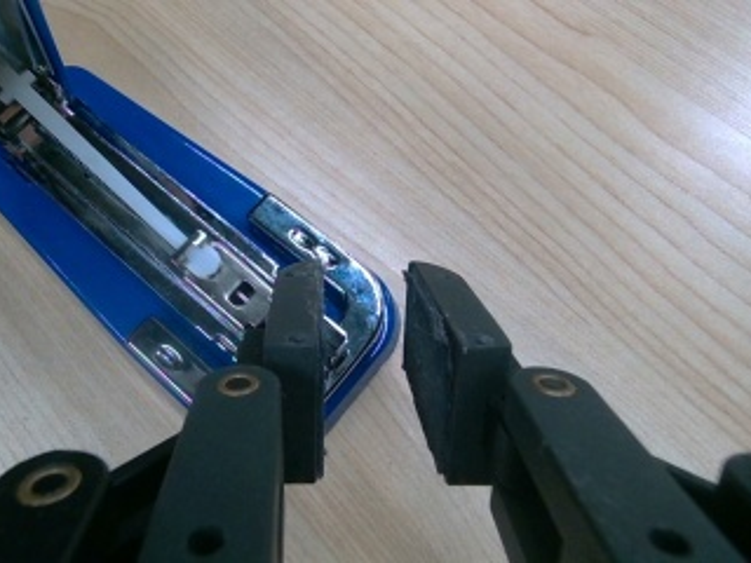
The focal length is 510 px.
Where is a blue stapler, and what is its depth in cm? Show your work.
Location: (170, 240)
Edge pixels: (44, 256), (156, 120)
Size in pixels = sqrt((156 - 44)^2 + (256 - 120)^2) = 176 px
Actual size: about 5.0 cm
Depth = focal length * actual size / size in pixels = 510 * 5.0 / 176 = 14.5 cm
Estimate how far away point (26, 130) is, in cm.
13.9
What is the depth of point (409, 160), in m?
0.159
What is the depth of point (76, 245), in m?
0.136
